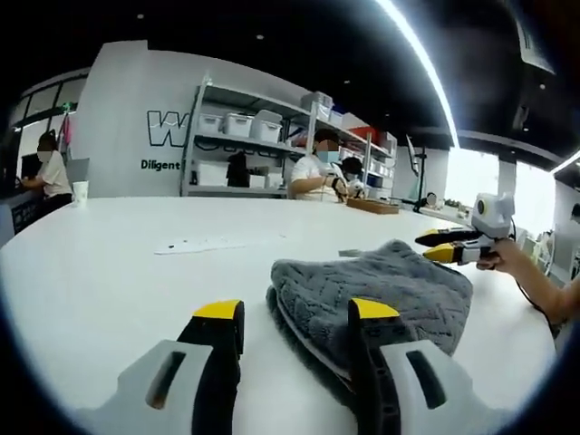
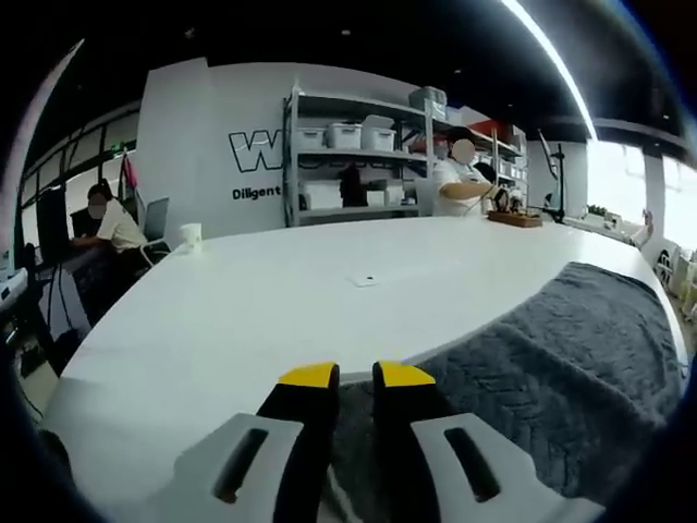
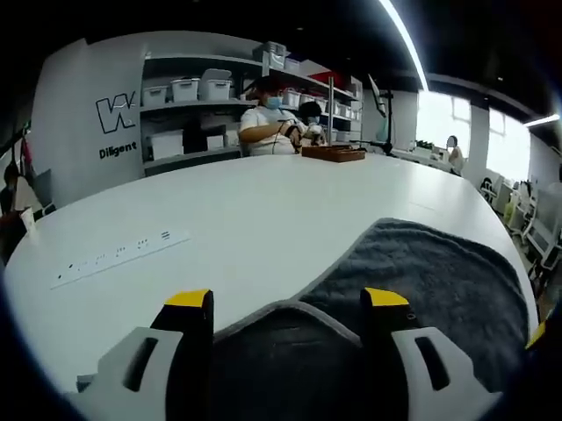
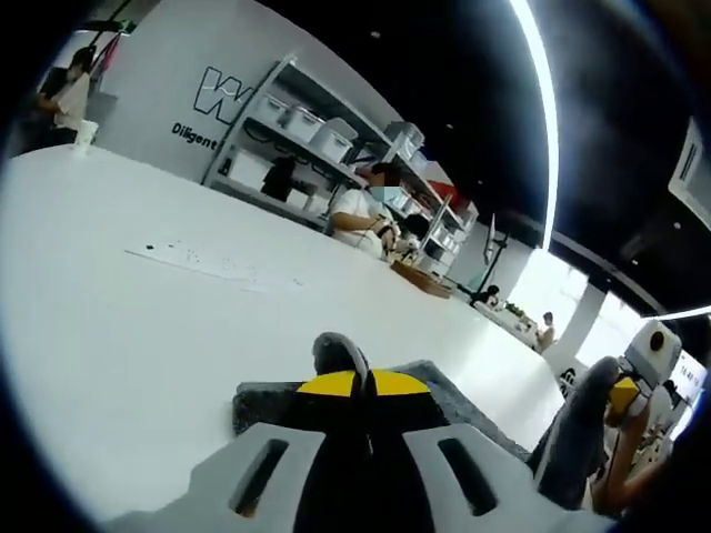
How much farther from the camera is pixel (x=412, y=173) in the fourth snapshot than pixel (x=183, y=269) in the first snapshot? 268.4 cm.
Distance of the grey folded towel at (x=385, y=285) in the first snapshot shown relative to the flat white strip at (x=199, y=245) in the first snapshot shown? 28.1 cm.
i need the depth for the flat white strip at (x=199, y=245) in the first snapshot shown 29.4 cm.
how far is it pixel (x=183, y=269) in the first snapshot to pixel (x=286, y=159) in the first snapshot 294.6 cm.
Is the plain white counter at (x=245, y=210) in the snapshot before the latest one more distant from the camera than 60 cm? Nope.
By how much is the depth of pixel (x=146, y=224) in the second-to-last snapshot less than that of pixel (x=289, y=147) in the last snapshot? 193.2 cm.
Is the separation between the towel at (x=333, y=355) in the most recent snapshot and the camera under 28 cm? Yep.
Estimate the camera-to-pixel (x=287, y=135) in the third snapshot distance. 102.1 cm.
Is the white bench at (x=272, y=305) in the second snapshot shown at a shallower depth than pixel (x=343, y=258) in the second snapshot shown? Yep.
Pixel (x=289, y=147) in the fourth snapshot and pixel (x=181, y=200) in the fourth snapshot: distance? 217.0 cm.
